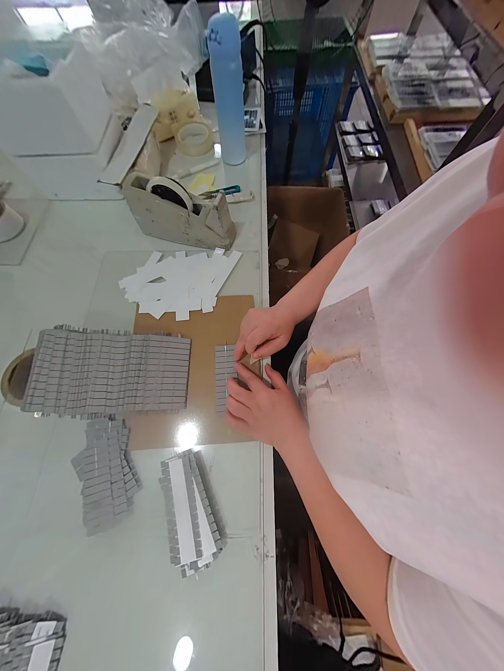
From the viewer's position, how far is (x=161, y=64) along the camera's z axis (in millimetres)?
610

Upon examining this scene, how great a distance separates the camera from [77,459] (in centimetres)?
33.8

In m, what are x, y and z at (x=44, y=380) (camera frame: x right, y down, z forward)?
(-0.315, 0.068, 0.323)

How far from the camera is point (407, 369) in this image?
0.650 feet

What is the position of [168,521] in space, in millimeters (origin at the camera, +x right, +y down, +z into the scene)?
(-120, 266, 304)

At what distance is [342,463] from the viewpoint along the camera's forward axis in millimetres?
236

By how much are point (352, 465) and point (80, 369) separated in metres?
0.404

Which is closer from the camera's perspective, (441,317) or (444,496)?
(444,496)

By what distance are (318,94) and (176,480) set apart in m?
1.864

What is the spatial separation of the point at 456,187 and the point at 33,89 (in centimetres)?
64.9

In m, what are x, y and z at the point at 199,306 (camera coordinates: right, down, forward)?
(-0.106, -0.058, 0.429)

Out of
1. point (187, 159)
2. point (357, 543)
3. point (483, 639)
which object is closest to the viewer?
point (483, 639)

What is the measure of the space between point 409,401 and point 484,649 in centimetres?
15.6

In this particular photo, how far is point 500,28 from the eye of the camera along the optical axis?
411 millimetres

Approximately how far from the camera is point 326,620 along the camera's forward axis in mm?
457

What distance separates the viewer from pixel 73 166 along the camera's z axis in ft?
1.549

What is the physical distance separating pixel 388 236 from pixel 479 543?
0.273 meters

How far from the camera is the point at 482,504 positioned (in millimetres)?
140

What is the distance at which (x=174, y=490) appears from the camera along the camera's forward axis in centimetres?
31.4

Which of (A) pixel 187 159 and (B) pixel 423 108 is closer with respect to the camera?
(A) pixel 187 159

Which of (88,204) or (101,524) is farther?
(88,204)

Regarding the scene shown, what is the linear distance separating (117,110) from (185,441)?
97.2 centimetres

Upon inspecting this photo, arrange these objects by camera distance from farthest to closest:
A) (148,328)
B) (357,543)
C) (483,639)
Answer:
(148,328) → (357,543) → (483,639)
